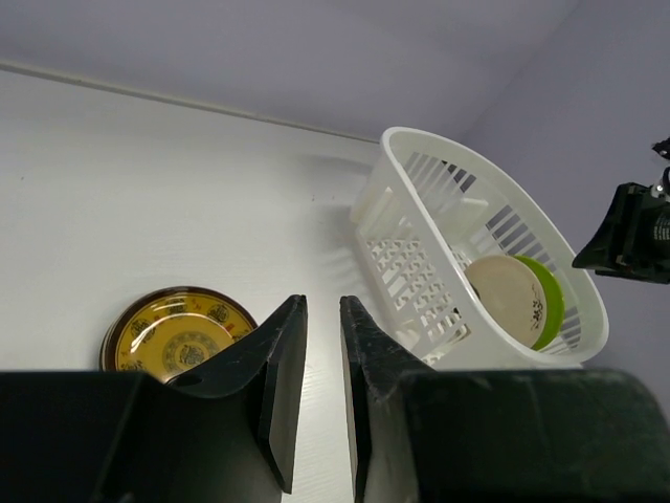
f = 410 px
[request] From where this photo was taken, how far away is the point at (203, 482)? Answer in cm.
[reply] Close to 5.2 cm.
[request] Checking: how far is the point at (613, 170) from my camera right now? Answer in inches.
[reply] 30.5 in.
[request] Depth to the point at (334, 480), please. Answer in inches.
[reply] It's 16.3 in away.
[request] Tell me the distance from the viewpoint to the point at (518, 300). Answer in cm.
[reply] I'd say 56.4 cm.
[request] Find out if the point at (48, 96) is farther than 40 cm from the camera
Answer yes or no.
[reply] yes
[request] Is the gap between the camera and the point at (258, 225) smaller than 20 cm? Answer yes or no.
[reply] no
